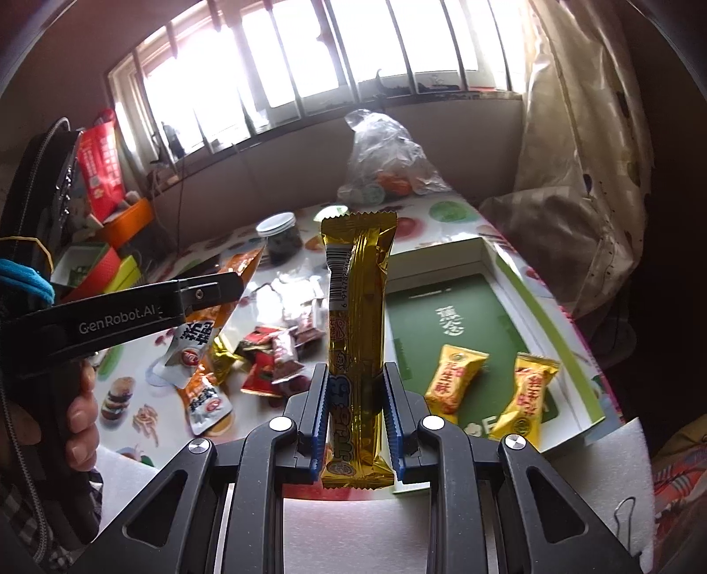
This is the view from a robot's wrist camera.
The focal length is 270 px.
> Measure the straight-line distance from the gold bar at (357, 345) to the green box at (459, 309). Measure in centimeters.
That's roughly 19.0 centimetres.
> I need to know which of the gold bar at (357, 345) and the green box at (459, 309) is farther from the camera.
The green box is further.
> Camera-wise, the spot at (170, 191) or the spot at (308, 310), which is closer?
The spot at (308, 310), it seems.
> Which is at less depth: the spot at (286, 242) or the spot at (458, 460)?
Closer: the spot at (458, 460)
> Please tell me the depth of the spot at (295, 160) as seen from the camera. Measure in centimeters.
I'd estimate 60.6 centimetres.
